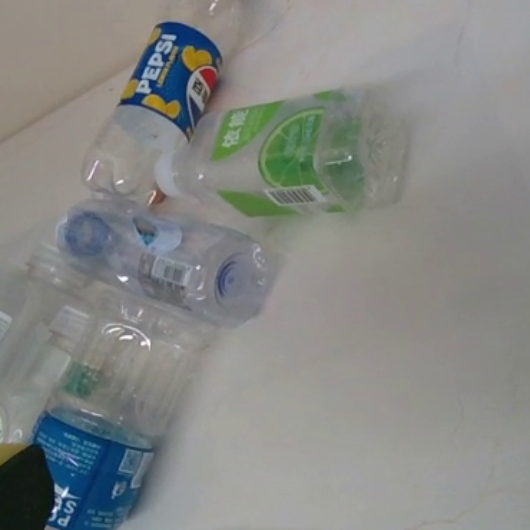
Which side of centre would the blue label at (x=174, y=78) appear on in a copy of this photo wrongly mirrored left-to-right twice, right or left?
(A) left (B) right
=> (A) left
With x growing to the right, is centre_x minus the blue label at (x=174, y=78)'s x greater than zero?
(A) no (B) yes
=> (B) yes
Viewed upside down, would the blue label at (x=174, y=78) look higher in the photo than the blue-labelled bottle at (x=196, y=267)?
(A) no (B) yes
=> (A) no
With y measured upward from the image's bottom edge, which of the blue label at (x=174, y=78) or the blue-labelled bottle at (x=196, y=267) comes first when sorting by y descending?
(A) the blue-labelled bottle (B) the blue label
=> (B) the blue label
